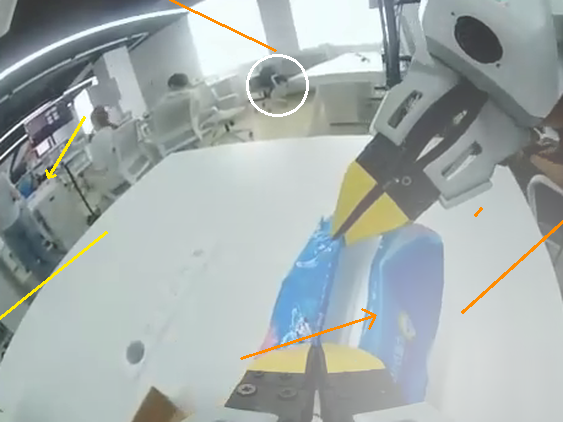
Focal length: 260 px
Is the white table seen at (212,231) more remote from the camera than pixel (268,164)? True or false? false
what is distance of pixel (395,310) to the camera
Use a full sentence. The distance between the lens and pixel (395,310) is 122 millimeters.
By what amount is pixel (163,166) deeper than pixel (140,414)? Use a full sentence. Pixel (163,166) sits deeper in the scene than pixel (140,414), by 738 millimeters.
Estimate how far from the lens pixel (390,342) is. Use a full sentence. From the lens, pixel (390,342) is about 107 millimeters away.
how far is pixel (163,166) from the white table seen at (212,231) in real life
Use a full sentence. Going straight from the white table seen at (212,231) to pixel (163,166) covers 581 millimeters.
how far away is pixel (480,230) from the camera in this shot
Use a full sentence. In this image, the depth of pixel (480,230) is roughly 326 millimeters.
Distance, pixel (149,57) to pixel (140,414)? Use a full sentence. Taking depth into account, pixel (149,57) and pixel (140,414) are 6582 millimeters apart.
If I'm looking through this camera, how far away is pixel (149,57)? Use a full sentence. Pixel (149,57) sits 4671 millimeters from the camera.
